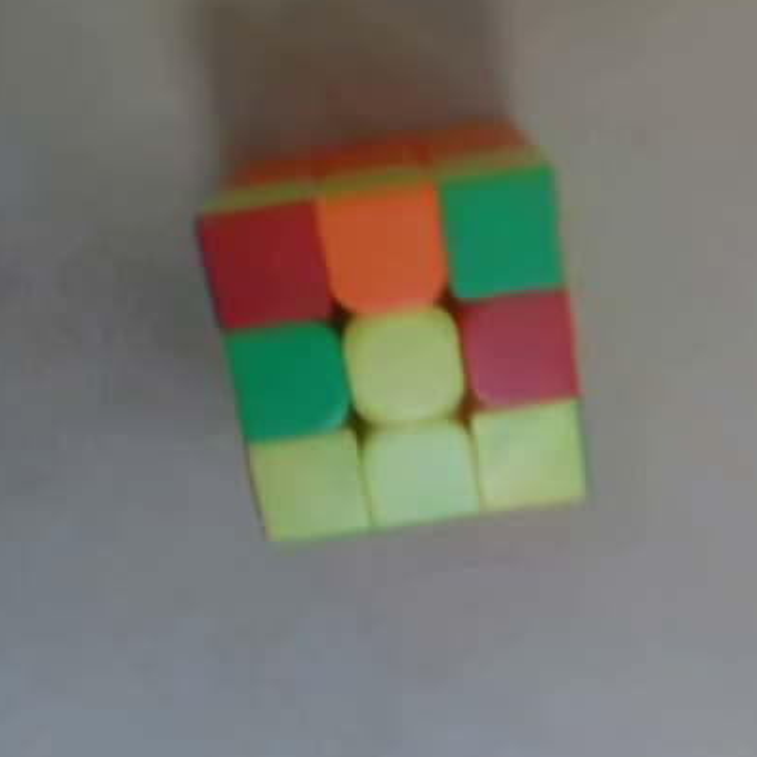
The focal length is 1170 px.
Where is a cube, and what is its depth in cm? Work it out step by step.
Location: (395, 349)
Edge pixels: (228, 355), (566, 307)
Apparent size = sqrt((566 - 228)**2 + (355 - 307)**2) = 341 px
Actual size ~ 5.4 cm
Depth = focal length * actual size / apparent size = 1170 * 5.4 / 341 = 18.5 cm
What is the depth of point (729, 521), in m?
0.27
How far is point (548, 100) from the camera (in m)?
0.23
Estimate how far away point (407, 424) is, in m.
0.19
